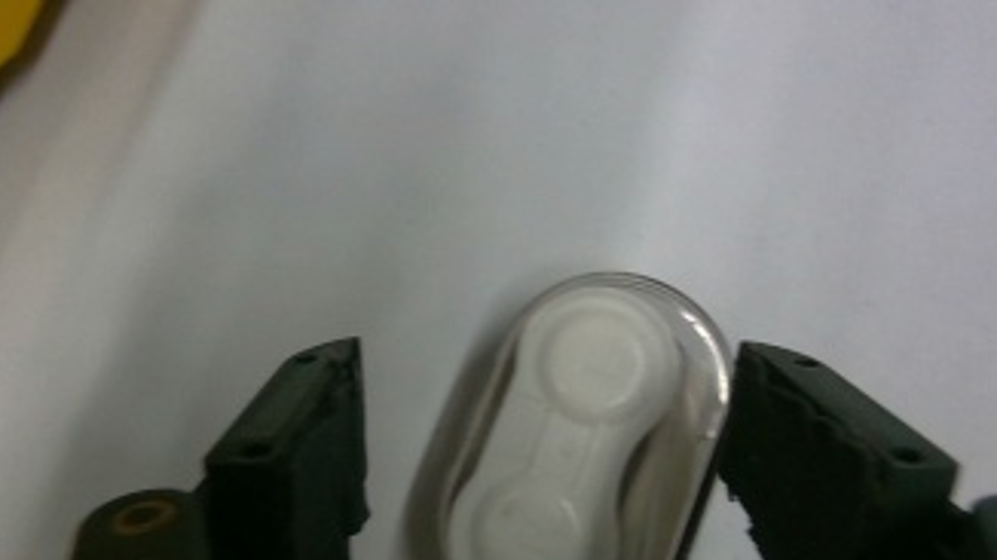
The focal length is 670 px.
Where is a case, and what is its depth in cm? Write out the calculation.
Position in the image: (585, 460)
Edges: (468, 421), (700, 501)
Apparent span = √((700 - 468)² + (501 - 421)²) = 245 px
Actual span ≈ 4.0 cm
Distance = focal length × actual span / apparent span = 670 × 4.0 / 245 = 10.9 cm
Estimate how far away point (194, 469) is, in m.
0.123
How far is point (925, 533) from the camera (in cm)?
6.7
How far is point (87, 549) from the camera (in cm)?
6.1
